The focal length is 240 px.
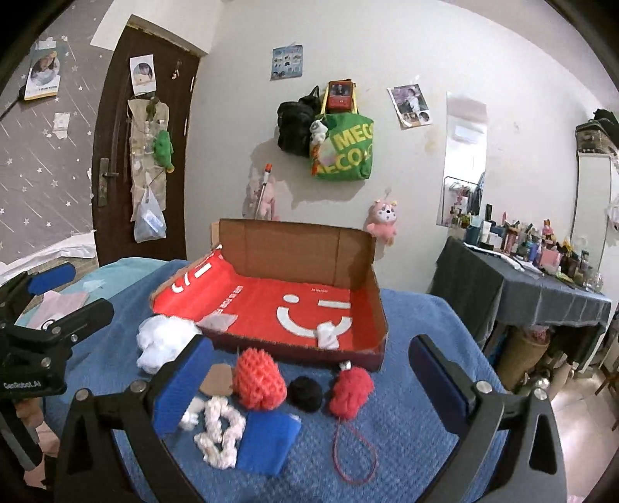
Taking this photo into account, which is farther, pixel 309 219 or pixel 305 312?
pixel 309 219

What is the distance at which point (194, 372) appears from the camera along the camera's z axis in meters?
0.084

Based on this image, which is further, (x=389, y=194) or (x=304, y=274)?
(x=389, y=194)

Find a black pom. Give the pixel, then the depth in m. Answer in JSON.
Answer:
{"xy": [305, 392], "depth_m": 0.235}

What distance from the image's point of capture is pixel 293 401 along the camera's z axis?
0.779 ft

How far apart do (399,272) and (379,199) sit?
0.476m

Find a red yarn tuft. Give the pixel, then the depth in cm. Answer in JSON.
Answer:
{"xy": [350, 391], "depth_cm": 23.6}

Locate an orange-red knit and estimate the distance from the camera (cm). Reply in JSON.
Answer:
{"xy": [259, 380], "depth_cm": 21.1}

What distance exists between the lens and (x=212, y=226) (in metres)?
0.499

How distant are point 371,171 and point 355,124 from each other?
0.914ft

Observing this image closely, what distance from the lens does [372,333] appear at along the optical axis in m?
0.347

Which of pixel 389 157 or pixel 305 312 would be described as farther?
pixel 389 157

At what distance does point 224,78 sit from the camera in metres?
1.181

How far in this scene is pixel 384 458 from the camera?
0.565 feet

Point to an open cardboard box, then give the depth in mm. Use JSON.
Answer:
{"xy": [293, 247], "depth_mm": 519}

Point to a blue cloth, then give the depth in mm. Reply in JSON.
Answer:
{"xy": [267, 441], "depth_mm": 182}

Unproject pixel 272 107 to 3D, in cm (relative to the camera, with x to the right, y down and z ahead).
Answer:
(-23.7, -100.4, 122.1)

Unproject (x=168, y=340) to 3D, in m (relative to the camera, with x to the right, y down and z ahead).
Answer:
(-0.170, 0.087, 0.240)

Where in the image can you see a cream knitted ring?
(220, 433)

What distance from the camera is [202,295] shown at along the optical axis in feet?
1.399

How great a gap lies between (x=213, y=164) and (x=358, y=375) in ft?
5.269

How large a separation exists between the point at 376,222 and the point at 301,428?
120.9 centimetres

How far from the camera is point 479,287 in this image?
821 mm
